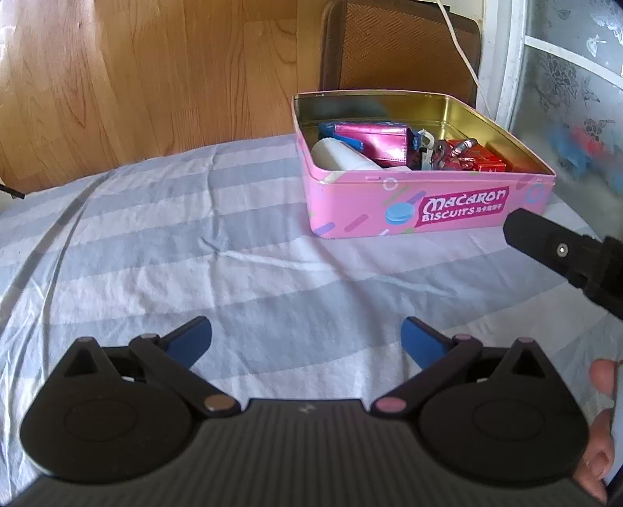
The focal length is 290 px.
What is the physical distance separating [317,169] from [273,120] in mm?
320

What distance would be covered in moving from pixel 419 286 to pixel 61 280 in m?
0.37

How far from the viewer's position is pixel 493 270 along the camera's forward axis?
233 mm

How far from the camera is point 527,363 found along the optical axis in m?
0.07

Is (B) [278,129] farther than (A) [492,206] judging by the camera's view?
Yes

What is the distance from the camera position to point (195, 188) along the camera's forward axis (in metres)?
0.36

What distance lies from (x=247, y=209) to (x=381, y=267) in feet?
0.52

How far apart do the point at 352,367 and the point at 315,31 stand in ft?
1.62

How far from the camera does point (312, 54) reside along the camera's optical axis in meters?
0.42

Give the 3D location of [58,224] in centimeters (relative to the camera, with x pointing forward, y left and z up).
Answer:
(31.4, 37.0, 3.9)

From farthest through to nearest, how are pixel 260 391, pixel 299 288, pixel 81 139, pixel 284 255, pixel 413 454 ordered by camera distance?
pixel 81 139
pixel 284 255
pixel 299 288
pixel 260 391
pixel 413 454

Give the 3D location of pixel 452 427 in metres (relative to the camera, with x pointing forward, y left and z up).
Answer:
(0.047, -0.031, -0.038)

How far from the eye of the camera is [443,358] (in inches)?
3.01

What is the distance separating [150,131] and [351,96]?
0.37 metres

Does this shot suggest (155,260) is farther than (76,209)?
No

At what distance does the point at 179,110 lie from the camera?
430mm

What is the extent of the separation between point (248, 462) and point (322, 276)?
0.649 ft

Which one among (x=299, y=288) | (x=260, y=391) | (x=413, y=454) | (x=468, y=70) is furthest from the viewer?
(x=468, y=70)

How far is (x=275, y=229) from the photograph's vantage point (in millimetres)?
285

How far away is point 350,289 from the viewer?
0.23 meters

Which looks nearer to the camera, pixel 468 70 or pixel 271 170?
pixel 271 170

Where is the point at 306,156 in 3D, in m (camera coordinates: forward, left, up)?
(0.255, -0.002, 0.085)

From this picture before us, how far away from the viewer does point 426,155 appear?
343 mm
